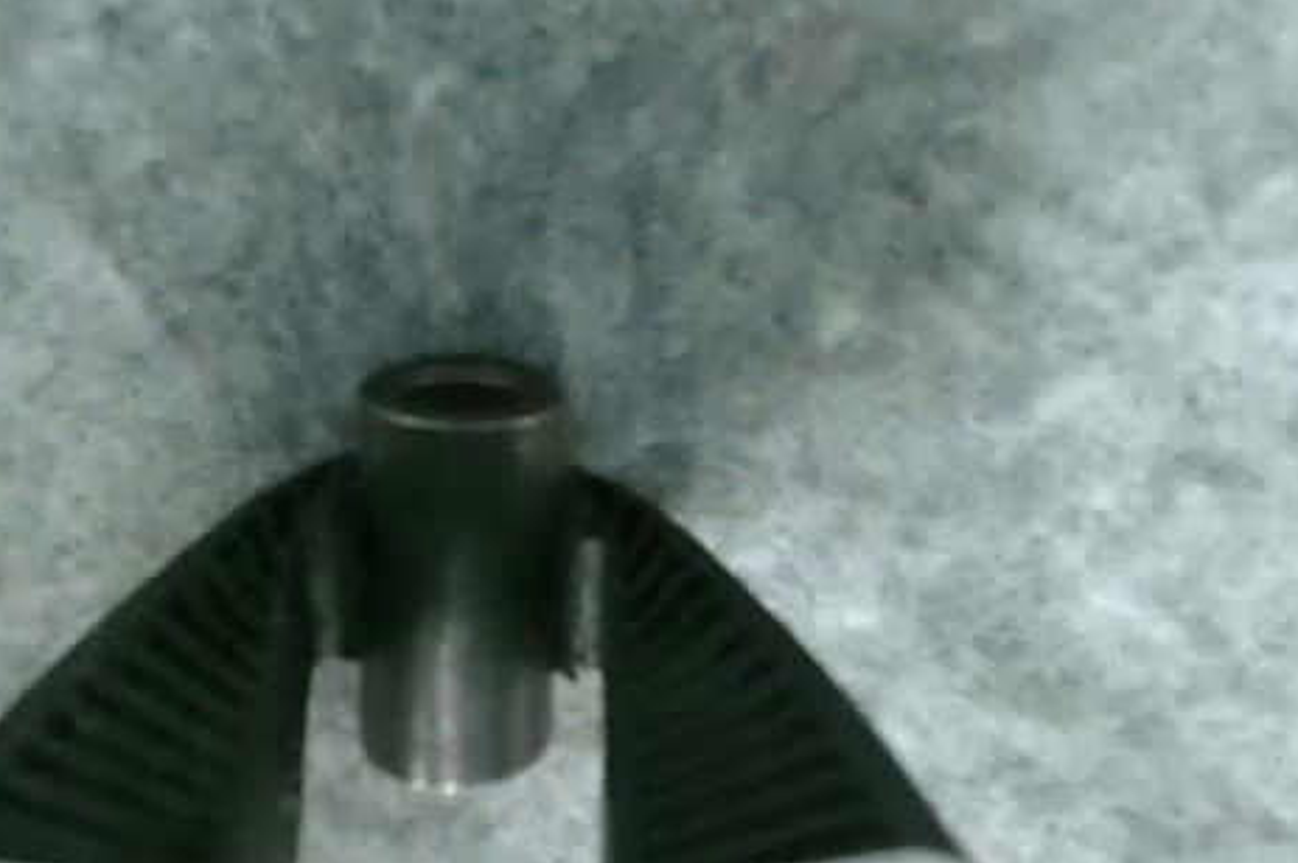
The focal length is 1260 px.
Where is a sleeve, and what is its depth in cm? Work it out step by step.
Position in the image: (458, 575)
Endpoints: (415, 356), (490, 781)
Apparent size = √((490 − 415)² + (781 − 356)²) = 432 px
Real size ≈ 3.6 cm
Distance = focal length × real size / apparent size = 1260 × 3.6 / 432 = 10.5 cm
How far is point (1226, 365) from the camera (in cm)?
11.8
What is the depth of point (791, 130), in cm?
11.0
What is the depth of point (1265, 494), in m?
0.12
